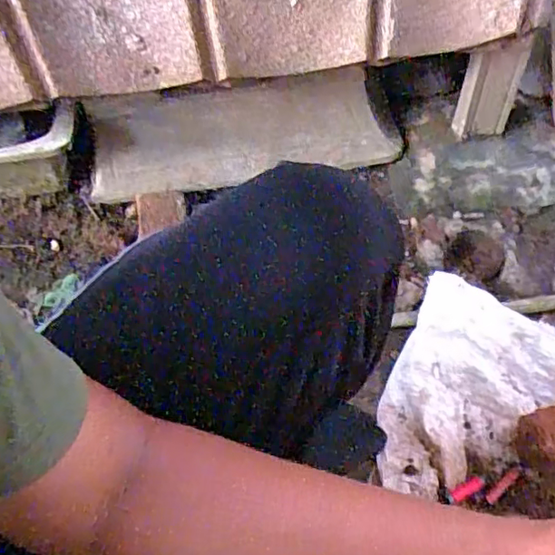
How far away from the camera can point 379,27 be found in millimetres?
638

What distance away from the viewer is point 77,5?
0.64 m

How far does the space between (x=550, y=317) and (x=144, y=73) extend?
637mm

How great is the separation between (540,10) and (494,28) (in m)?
0.05

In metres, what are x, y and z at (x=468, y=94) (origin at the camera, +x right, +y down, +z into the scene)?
(0.271, -0.259, 0.800)

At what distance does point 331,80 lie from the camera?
2.831 feet

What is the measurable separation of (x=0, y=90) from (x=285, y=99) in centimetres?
39.6

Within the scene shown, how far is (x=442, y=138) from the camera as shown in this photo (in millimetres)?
889

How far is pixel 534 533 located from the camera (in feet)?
1.02

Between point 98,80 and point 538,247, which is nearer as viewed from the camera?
point 98,80

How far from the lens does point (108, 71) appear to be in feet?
2.24

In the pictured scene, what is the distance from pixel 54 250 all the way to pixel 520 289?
720 mm

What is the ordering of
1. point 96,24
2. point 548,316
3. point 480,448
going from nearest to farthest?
point 96,24 < point 480,448 < point 548,316

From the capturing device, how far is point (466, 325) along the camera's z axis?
0.78 metres

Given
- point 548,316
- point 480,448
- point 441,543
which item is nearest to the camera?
point 441,543

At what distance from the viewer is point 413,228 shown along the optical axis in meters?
0.88

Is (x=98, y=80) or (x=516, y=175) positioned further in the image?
(x=516, y=175)

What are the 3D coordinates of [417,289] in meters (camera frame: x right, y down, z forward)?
(0.206, 0.018, 0.832)

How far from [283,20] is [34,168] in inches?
19.38

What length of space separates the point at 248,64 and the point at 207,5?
0.08 metres

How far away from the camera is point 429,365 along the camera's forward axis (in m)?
0.78

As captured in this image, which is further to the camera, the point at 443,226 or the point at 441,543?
the point at 443,226

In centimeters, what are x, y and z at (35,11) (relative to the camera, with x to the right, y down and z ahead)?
(-25.5, -28.3, 63.1)
